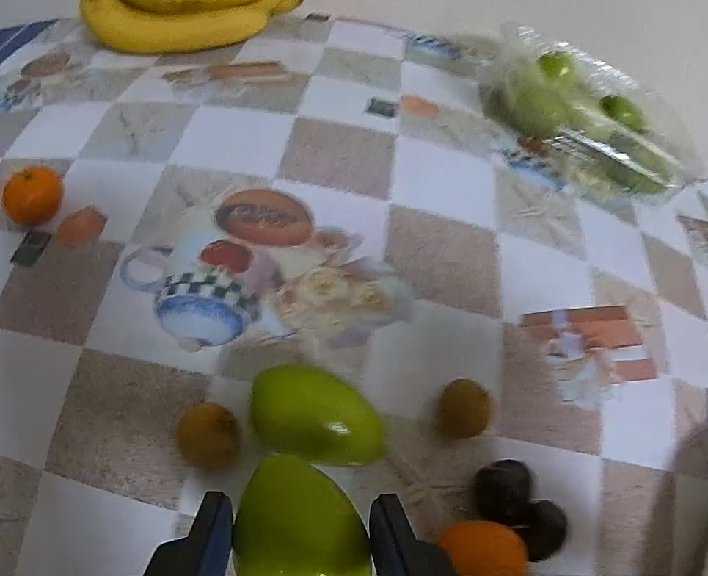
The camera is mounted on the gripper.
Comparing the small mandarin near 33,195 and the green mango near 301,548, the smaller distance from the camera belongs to the green mango.
